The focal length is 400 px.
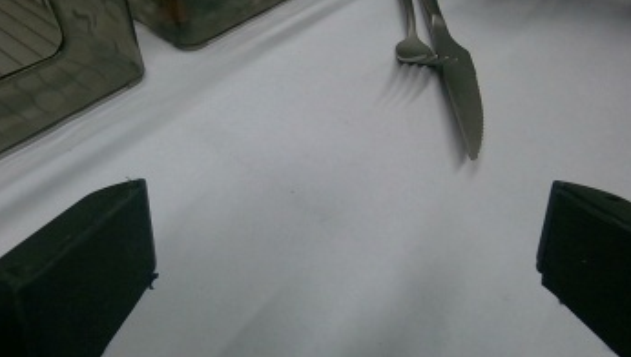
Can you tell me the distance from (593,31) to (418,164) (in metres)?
0.21

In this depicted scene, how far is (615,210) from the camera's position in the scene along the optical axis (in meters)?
0.07

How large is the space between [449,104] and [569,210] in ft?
0.48

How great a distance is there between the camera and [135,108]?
0.19m

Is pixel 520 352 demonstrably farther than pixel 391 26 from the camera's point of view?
No

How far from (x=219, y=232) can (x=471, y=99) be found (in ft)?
0.48

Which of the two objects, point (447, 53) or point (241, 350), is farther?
point (447, 53)

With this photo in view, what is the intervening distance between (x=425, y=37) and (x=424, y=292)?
0.17m

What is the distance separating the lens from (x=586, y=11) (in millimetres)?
303

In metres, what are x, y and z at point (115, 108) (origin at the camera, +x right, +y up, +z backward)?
(-0.096, 0.034, -0.186)

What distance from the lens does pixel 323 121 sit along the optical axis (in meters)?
0.20

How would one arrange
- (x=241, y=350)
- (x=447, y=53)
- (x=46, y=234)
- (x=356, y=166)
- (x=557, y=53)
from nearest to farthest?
(x=46, y=234) < (x=241, y=350) < (x=356, y=166) < (x=447, y=53) < (x=557, y=53)

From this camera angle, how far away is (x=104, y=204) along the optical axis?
0.239 ft

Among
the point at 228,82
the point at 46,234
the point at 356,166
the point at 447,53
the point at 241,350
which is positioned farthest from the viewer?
the point at 447,53

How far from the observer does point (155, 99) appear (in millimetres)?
193

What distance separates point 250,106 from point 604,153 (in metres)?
0.18

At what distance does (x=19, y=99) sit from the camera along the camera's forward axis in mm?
153

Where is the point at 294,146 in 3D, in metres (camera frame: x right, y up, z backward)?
(-0.010, 0.015, -0.183)

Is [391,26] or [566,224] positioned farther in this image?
[391,26]

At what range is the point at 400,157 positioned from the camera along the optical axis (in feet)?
0.61

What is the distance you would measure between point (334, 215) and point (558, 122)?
0.466ft

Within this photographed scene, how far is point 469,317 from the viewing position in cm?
14.1

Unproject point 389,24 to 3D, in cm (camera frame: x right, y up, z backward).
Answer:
(4.9, 10.3, -26.0)
